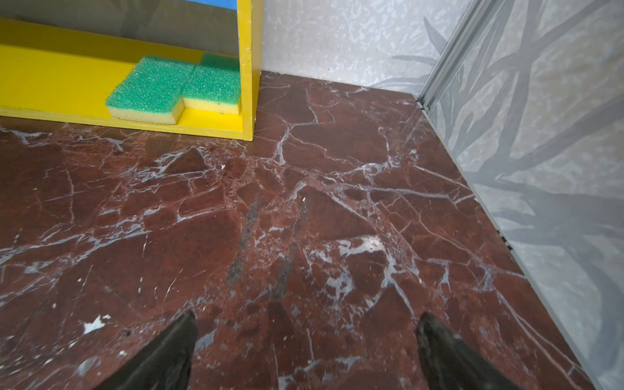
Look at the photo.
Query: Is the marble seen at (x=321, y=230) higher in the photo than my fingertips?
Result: Yes.
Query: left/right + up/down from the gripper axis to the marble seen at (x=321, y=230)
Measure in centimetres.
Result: 1.7cm right / 4.8cm down.
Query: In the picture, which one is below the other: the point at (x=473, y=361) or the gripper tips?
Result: The point at (x=473, y=361).
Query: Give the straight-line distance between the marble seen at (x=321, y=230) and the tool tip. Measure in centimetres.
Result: 14.2cm.
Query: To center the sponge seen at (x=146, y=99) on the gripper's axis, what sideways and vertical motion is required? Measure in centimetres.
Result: 18.9cm left / 6.8cm up.
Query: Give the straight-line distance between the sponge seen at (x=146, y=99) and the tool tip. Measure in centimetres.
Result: 29.4cm.
